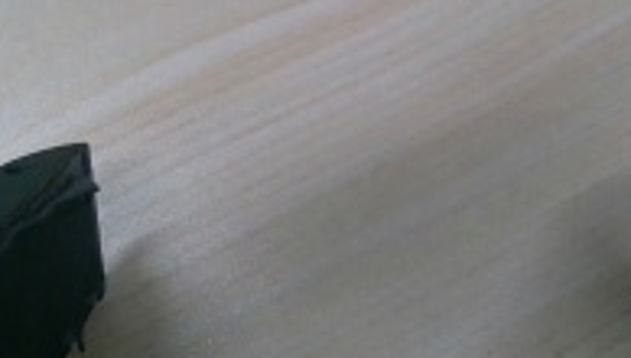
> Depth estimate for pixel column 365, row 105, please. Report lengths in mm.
124 mm
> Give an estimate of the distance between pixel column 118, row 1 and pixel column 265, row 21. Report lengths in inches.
1.1 in
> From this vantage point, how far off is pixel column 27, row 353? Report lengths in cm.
7.0 cm
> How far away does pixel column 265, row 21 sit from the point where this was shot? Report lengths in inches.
5.1 in
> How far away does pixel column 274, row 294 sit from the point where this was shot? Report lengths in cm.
11.0 cm
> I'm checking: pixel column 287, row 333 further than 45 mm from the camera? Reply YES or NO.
YES
